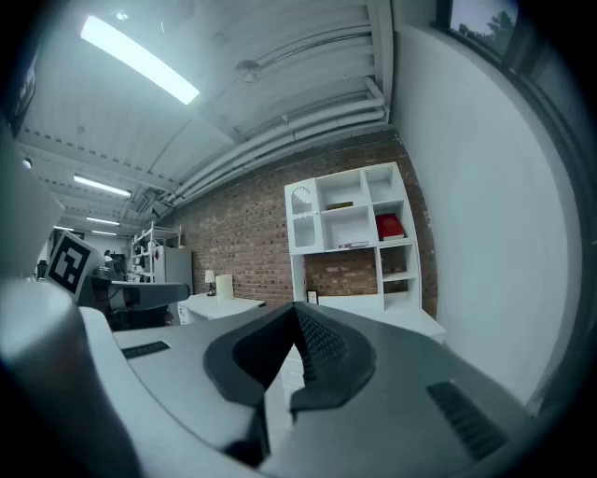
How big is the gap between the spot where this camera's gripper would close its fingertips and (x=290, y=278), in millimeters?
1476

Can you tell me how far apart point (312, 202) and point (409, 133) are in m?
1.23

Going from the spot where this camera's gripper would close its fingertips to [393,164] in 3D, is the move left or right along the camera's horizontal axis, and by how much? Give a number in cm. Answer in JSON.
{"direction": "right", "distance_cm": 79.9}

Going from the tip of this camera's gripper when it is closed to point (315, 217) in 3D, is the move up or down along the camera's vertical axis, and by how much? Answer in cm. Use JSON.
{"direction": "up", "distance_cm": 19.9}

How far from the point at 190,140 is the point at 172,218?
235.1 cm

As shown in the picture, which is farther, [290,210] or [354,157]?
[354,157]

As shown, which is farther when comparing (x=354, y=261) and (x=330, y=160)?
(x=330, y=160)

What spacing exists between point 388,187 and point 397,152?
0.49 m

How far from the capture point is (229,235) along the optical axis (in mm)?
1950

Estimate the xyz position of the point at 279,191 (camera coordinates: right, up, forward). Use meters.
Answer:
(-0.208, 0.533, 1.701)

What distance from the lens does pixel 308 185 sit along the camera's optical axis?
1203 mm

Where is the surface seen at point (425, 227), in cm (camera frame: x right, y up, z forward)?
(121.9, 7.0, 105.4)

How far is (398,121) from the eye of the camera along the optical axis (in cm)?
108.6

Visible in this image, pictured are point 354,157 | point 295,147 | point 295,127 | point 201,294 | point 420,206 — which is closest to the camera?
point 420,206

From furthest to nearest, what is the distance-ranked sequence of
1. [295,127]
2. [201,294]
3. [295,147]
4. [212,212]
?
1. [212,212]
2. [201,294]
3. [295,147]
4. [295,127]

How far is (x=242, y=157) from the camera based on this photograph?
162.2cm

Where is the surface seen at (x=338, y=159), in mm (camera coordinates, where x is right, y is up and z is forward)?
(475, 858, 1457)

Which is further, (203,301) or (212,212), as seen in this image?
(212,212)

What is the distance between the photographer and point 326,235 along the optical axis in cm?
126.9

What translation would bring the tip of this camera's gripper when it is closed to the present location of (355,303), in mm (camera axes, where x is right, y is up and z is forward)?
(533, -557, 1014)

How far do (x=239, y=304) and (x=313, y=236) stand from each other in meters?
1.17

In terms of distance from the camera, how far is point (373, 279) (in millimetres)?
1194

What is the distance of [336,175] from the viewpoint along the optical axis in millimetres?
1149

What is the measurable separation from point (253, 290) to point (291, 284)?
21.75 inches

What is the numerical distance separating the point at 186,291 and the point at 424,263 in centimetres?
160.6

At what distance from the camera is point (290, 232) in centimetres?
122.1

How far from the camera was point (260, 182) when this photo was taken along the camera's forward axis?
183.8 centimetres
